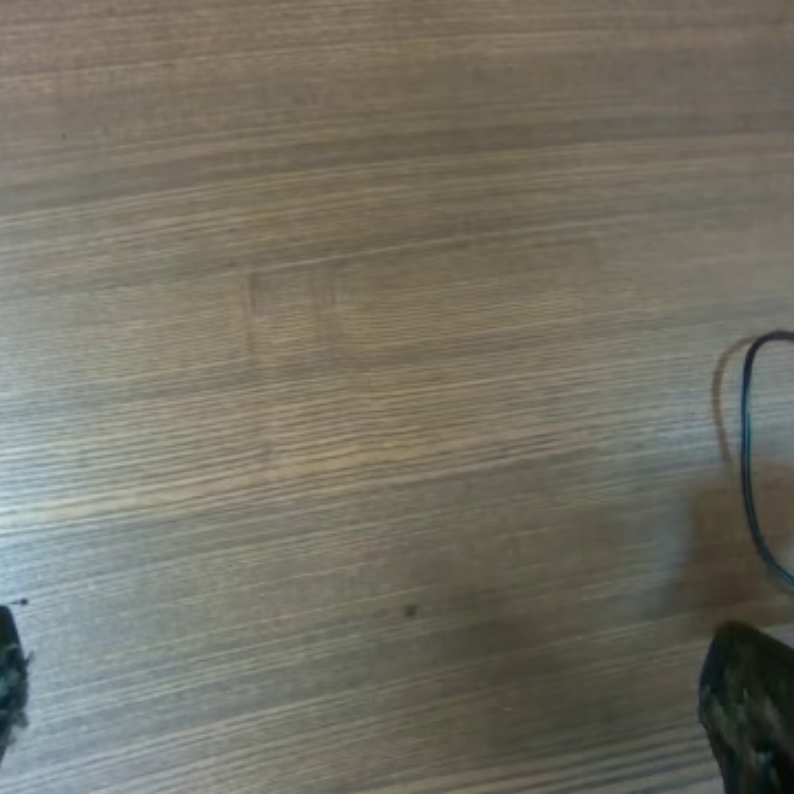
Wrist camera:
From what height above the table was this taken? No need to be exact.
12 inches
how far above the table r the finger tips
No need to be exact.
8 inches
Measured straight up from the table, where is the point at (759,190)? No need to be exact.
0 inches
